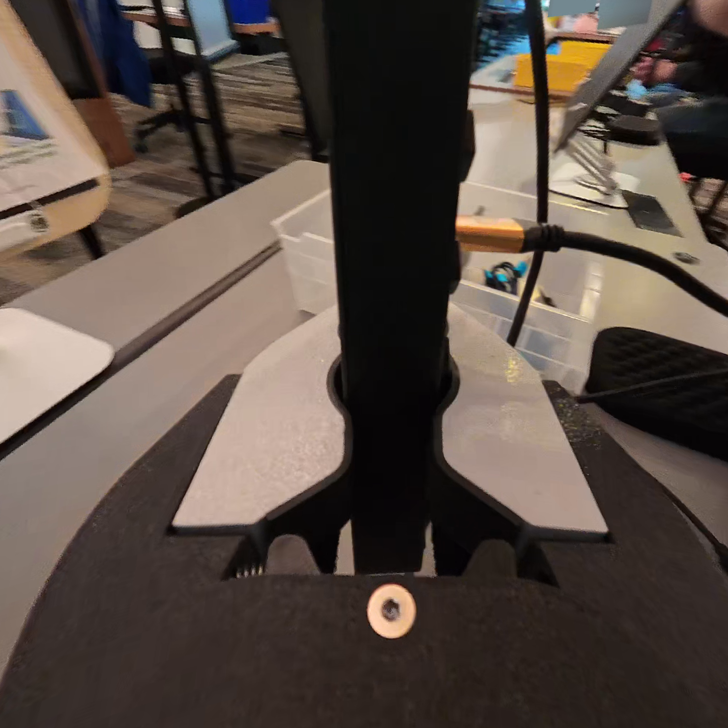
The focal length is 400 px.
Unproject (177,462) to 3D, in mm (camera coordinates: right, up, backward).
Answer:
(-33, -17, -77)

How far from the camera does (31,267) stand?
178.7 centimetres

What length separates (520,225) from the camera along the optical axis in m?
0.090

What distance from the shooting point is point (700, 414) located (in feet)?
1.010

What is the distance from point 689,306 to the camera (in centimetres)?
44.2

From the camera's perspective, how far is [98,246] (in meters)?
0.889

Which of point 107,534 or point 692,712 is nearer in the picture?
point 692,712

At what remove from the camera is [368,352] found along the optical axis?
7.8 centimetres

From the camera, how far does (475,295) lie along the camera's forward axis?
300 millimetres

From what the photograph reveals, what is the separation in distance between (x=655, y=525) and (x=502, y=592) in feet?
0.101

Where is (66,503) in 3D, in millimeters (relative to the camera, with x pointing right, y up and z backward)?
(-193, -89, -286)

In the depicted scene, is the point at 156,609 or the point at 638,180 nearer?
the point at 156,609

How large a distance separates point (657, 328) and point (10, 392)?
0.617 metres

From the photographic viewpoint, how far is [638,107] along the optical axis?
1.201 metres

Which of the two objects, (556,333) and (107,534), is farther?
(556,333)

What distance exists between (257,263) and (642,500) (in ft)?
1.620

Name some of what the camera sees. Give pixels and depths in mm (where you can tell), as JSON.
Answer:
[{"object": "long black USB hub", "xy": [394, 127], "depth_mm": 55}, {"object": "gold plug", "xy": [488, 234], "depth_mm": 88}, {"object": "USB cable", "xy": [665, 270]}, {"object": "clear plastic bin", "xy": [532, 316]}, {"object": "grey table", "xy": [169, 301], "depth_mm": 444}]

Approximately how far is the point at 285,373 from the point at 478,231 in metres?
0.056
